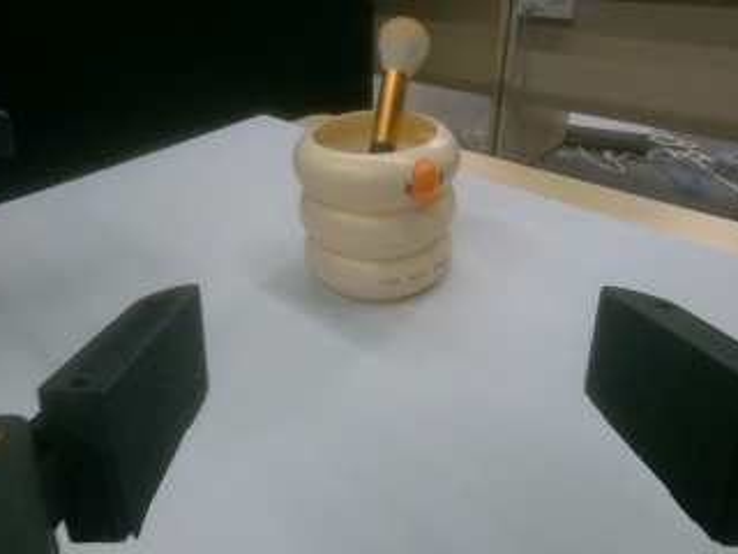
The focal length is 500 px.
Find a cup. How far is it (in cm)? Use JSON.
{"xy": [377, 208], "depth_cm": 28.8}
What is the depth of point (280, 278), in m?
0.360
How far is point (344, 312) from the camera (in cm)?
32.5
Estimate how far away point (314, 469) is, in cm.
23.3
